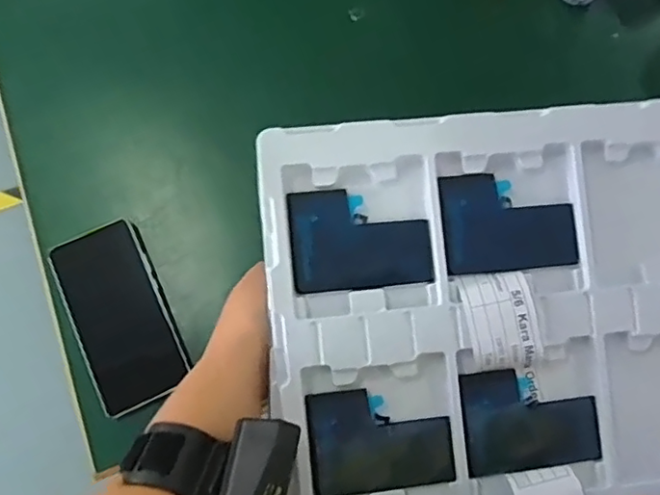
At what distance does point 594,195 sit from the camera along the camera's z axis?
378 millimetres

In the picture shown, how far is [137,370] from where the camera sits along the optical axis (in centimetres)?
51.3

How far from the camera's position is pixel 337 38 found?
69.6 cm

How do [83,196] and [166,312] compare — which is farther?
[83,196]

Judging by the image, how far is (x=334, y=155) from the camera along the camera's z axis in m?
0.38

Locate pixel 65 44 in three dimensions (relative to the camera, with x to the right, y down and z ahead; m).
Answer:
(-0.269, -0.209, 0.643)

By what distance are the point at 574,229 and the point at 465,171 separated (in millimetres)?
85

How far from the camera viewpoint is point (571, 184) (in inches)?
14.89

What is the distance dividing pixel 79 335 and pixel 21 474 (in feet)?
4.50

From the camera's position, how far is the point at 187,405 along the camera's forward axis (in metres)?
0.34

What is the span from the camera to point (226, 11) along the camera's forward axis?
69.6 cm

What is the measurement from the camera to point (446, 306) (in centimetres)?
36.7

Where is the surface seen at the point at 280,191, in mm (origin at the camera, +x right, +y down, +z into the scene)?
(-29, -36, 379)

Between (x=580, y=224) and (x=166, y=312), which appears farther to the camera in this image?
(x=166, y=312)

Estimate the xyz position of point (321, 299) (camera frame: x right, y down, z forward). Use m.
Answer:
(-0.004, 0.034, 0.379)

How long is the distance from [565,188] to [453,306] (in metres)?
0.12

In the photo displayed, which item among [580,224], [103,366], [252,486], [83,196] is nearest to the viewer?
[252,486]

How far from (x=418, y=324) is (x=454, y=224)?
0.231ft

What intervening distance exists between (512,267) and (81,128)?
470 millimetres

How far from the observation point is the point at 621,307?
0.36 meters

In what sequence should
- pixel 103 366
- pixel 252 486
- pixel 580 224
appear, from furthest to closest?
1. pixel 103 366
2. pixel 580 224
3. pixel 252 486

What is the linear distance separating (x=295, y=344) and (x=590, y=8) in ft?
1.58
